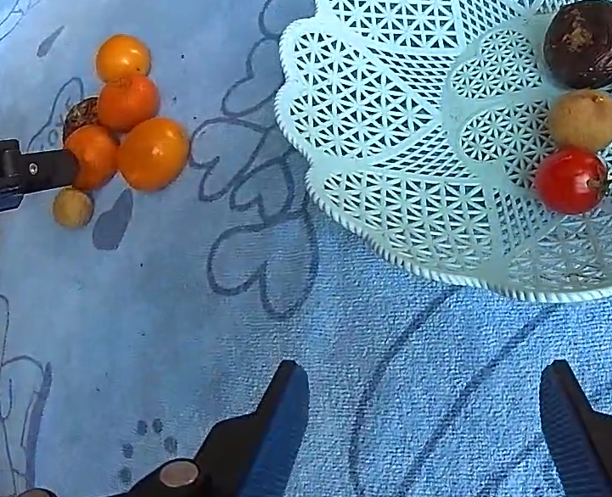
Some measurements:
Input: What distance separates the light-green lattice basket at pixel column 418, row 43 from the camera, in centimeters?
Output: 23.5 centimeters.
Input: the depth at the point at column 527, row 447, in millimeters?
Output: 164 millimeters.
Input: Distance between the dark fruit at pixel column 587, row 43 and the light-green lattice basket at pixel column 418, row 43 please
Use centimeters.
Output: 8.4 centimeters.
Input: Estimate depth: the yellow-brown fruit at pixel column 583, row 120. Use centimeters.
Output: 17.0 centimeters.
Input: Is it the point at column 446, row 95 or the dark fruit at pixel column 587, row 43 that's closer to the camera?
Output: The dark fruit at pixel column 587, row 43.
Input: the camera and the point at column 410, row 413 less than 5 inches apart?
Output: No.
